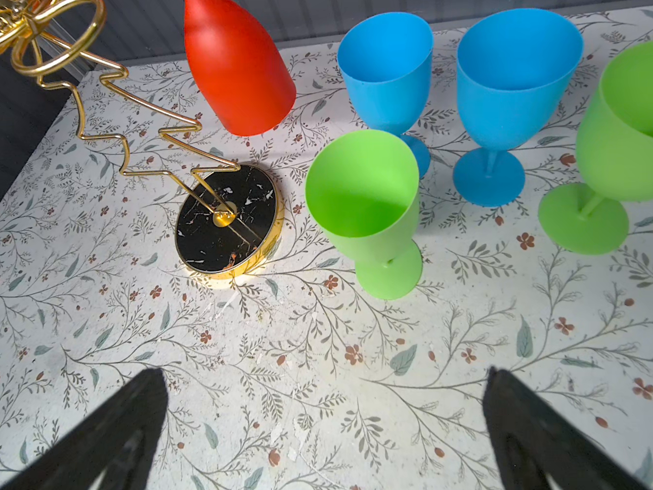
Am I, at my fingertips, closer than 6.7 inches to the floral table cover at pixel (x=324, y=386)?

No

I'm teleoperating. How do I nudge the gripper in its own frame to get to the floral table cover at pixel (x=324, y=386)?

0.1 inches to the right, 8.6 inches down, 6.1 inches forward

